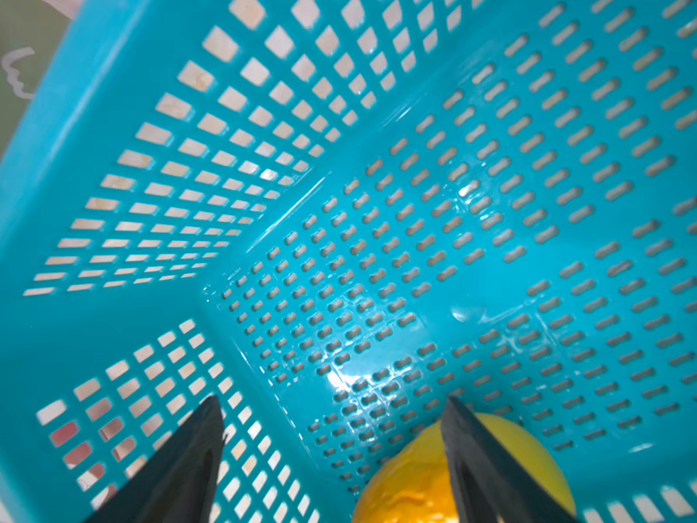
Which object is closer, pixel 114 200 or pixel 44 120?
pixel 44 120

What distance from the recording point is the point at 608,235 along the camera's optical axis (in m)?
0.13

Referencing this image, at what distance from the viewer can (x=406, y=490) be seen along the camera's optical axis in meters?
0.13

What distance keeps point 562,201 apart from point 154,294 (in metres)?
0.21

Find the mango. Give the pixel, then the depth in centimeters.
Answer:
(412, 481), 13.5 centimeters

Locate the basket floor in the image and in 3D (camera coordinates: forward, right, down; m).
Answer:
(472, 226), at (0.144, 0.059, -0.016)

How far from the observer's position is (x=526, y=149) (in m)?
0.13

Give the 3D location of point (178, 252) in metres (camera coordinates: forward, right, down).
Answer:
(0.148, -0.087, -0.005)

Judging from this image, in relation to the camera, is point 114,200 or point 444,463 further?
point 444,463

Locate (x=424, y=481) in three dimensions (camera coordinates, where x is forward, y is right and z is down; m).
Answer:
(0.132, 0.032, 0.088)

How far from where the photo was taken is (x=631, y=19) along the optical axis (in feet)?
0.36

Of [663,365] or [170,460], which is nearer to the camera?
[170,460]

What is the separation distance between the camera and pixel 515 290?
14.4cm

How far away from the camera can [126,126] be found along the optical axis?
0.250 ft

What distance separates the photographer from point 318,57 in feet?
0.31

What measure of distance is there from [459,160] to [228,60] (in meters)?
0.10

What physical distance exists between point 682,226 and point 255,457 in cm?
23.3

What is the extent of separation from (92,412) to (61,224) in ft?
0.31

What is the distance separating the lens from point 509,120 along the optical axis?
0.13 metres
